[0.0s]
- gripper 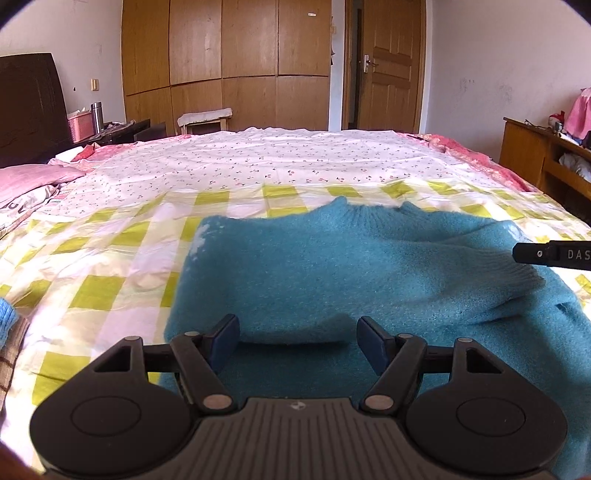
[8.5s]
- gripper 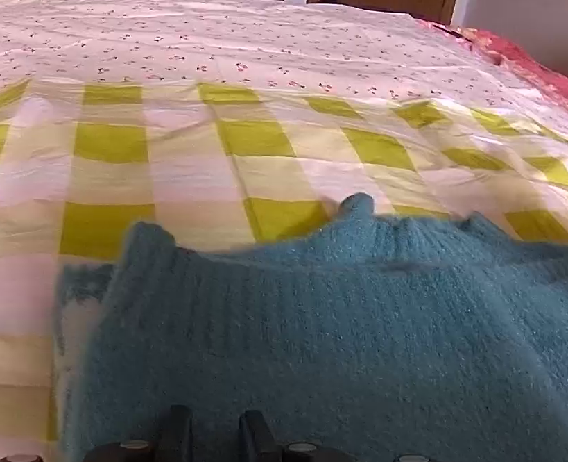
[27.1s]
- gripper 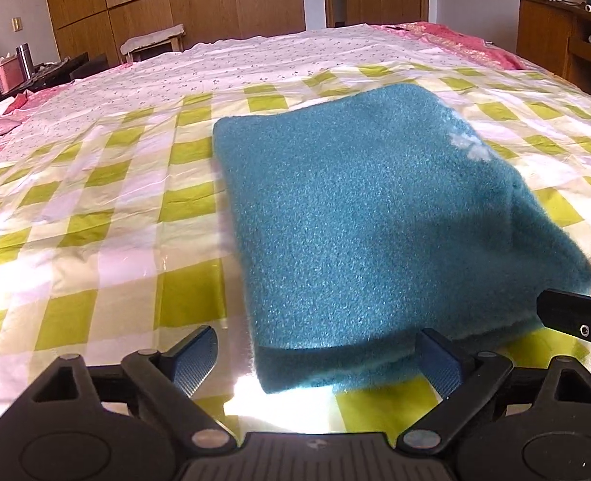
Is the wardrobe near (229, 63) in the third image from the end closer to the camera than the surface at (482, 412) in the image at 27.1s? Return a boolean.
false
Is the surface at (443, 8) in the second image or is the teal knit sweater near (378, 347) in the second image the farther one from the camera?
the surface at (443, 8) in the second image
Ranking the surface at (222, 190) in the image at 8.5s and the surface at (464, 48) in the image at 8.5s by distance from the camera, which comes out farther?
the surface at (464, 48) in the image at 8.5s
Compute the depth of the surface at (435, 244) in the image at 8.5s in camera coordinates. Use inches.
11.5 inches
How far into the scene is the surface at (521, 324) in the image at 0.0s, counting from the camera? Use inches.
7.7 inches
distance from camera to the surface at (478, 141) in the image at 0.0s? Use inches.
74.5 inches
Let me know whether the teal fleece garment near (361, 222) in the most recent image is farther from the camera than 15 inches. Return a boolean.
false
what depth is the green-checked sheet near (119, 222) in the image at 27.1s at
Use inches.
12.7 inches
